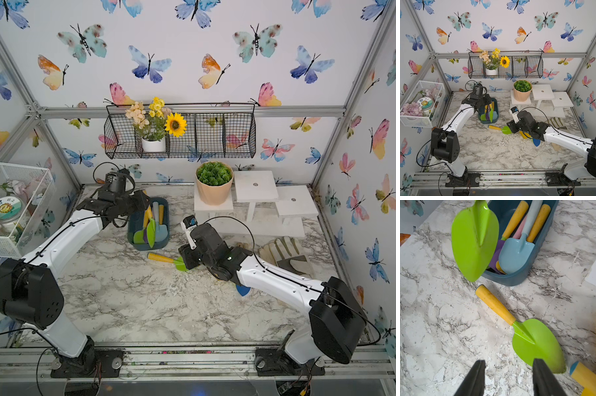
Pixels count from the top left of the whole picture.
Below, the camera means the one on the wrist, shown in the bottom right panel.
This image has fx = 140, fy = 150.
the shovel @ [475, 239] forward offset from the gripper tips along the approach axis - 13.1 centimetres
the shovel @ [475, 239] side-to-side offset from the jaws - Left: 4.2 centimetres
